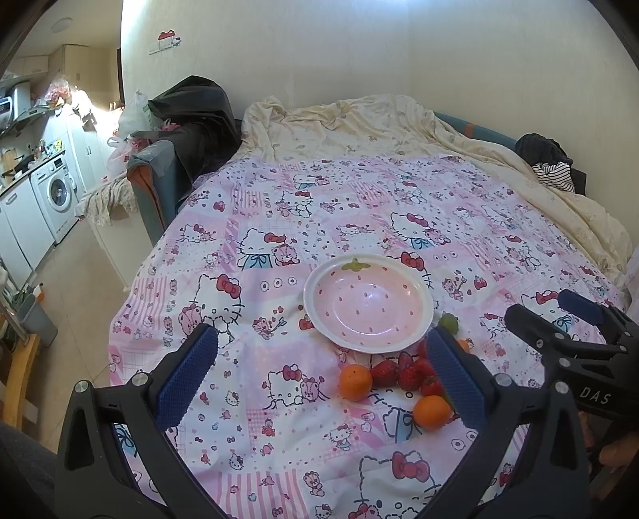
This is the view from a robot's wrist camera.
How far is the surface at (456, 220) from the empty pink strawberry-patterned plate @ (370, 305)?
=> around 355 millimetres
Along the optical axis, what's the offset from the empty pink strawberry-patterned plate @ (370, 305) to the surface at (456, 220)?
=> around 169 millimetres
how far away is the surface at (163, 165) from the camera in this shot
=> around 468 millimetres
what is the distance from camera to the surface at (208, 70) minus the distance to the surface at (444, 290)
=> around 699 millimetres
